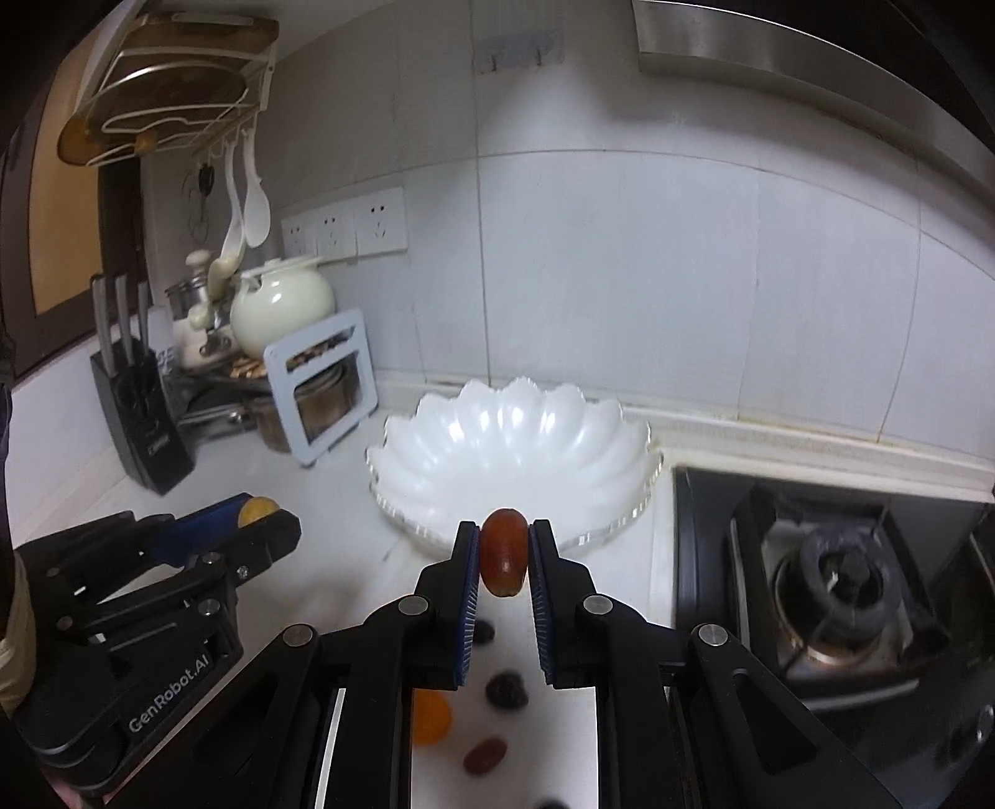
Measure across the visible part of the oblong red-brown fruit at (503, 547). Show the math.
Actual span ≈ 2.9 cm
Endpoints: (502, 597), (504, 508)
Apparent span = √((504 − 502)² + (597 − 508)²) = 89 px
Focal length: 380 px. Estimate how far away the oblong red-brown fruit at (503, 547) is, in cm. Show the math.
Depth = focal length × actual span / apparent span = 380 × 2.9 / 89 = 12.4 cm
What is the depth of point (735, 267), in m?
0.348
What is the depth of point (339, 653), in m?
0.062
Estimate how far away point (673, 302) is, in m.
0.397
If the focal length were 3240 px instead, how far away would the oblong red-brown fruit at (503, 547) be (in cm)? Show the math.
Depth = focal length × actual span / apparent span = 3240 × 2.9 / 89 = 105.6 cm
